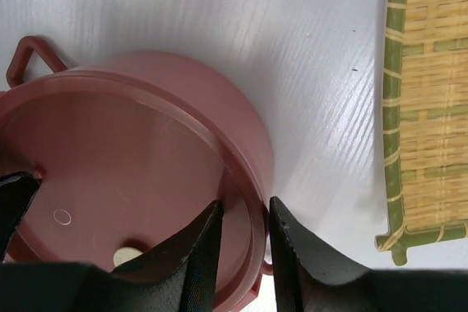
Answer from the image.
(1) how far is the red handle @ column 30, row 45 off the gripper centerline, left or right? A rough figure will do. Use a full sentence.
Solution: Measured left/right from the fingertips, the red handle @ column 30, row 45 sits 126 mm to the left.
(2) Along the gripper's forward direction, how far do the fingertips have left to the red handle @ column 30, row 45? A rough figure will do. Use a full sentence.
Solution: The red handle @ column 30, row 45 lies ahead of the gripper tips, along the gripper axis, by 91 mm.
